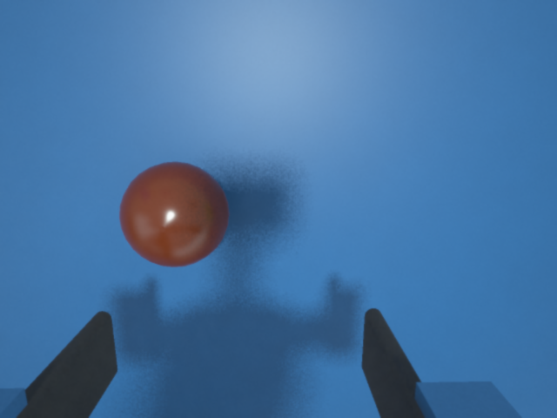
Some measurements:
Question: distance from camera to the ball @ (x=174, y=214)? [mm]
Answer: 118 millimetres

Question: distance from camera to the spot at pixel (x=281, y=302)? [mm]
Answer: 170 millimetres

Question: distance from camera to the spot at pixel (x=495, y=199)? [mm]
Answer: 163 millimetres

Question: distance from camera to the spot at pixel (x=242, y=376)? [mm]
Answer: 178 millimetres

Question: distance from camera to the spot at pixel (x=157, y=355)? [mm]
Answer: 173 millimetres

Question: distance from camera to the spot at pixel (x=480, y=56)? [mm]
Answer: 148 millimetres

